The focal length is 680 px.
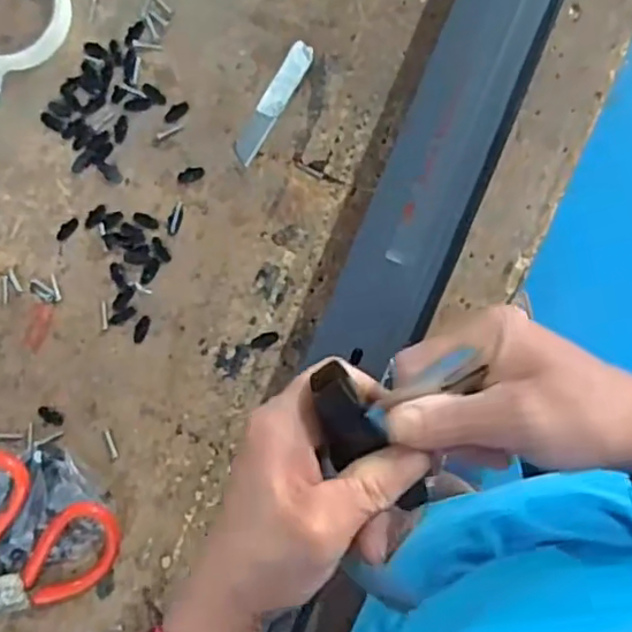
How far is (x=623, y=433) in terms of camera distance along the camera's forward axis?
0.286 m

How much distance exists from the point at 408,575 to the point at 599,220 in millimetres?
1412

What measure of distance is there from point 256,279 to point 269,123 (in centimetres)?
12.4

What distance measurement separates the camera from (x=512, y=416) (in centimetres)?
28.7

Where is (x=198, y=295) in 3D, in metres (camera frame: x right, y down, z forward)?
(-0.093, -0.017, 0.538)

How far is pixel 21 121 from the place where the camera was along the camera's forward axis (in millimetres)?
554

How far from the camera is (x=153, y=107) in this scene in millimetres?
543

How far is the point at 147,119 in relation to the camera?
54.3 centimetres

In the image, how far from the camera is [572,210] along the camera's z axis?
1631 mm

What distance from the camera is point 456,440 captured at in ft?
0.961

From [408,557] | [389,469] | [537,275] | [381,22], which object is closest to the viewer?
[389,469]

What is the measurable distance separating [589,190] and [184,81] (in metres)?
1.290

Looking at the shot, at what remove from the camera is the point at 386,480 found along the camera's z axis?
11.87 inches

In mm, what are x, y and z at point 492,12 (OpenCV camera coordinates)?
(118, -204, 447)

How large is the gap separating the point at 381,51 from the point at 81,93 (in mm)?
247

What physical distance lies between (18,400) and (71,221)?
0.495 ft

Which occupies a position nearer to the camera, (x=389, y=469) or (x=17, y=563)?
(x=389, y=469)

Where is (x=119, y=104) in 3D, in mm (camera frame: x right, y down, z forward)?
(-160, -172, 546)

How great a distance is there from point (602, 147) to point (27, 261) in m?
1.349

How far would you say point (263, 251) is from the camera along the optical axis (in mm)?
531

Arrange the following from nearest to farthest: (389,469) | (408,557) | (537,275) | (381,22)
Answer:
(389,469) < (408,557) < (381,22) < (537,275)

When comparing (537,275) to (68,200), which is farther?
(537,275)
